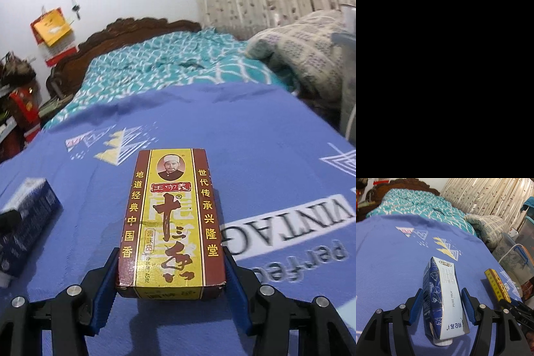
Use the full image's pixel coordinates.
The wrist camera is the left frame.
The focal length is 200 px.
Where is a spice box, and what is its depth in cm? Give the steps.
Position in the image: (173, 220)
Opposite edges: (124, 223), (218, 223)
Apparent size = 218 − 124 = 94 px
True size ≈ 5.5 cm
Depth = focal length × true size / apparent size = 200 × 5.5 / 94 = 11.7 cm
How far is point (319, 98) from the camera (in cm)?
40.8
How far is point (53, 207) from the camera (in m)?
0.220
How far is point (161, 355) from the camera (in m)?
0.104
